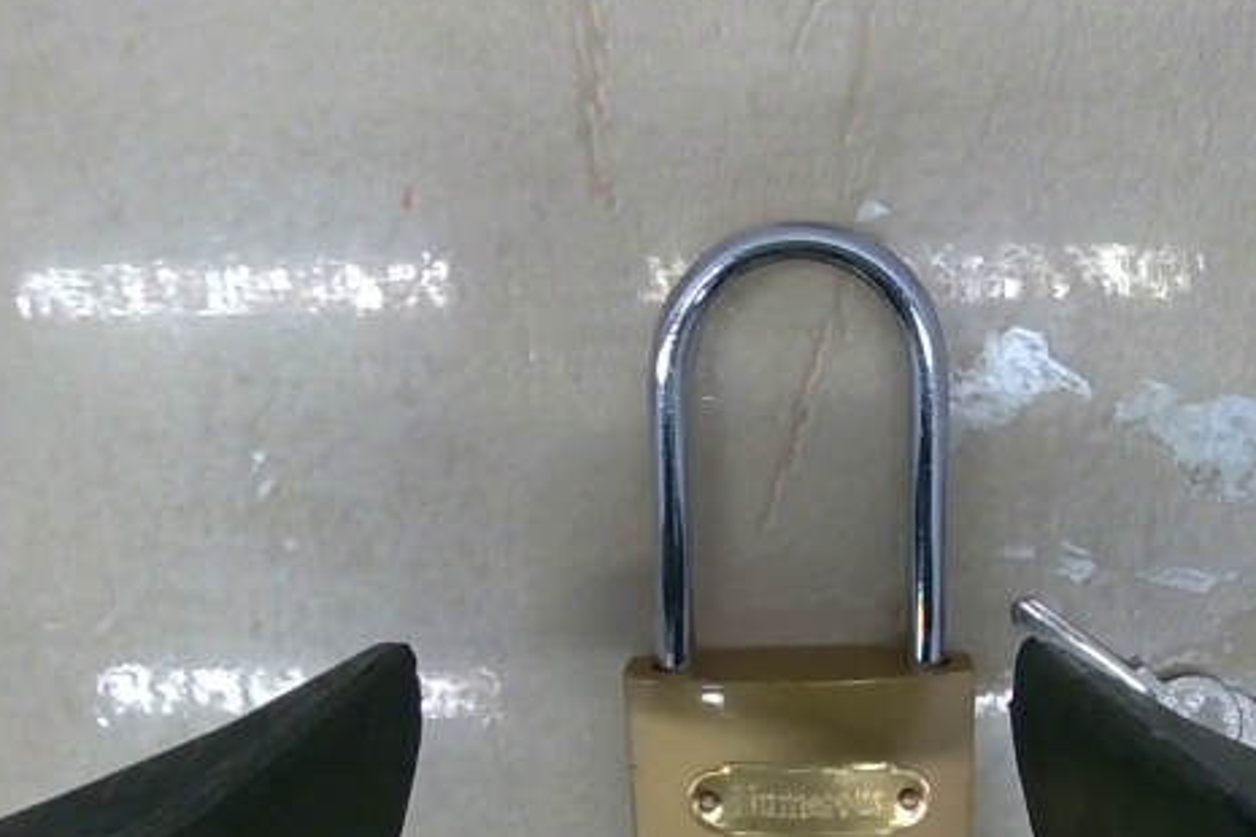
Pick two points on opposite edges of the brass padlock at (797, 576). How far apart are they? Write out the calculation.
True span: about 4.6 cm
Edge pixels: (660, 576), (941, 576)
Span in pixels = 941 - 660 = 281 px
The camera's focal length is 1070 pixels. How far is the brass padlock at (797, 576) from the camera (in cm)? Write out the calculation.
Depth = focal length * true span / span in pixels = 1070 * 4.6 / 281 = 17.5 cm
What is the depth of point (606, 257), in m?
0.169
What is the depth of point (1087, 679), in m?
0.124
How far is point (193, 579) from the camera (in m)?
0.186
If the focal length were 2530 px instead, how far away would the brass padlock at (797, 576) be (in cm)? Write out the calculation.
Depth = focal length * true span / span in pixels = 2530 * 4.6 / 281 = 41.4 cm
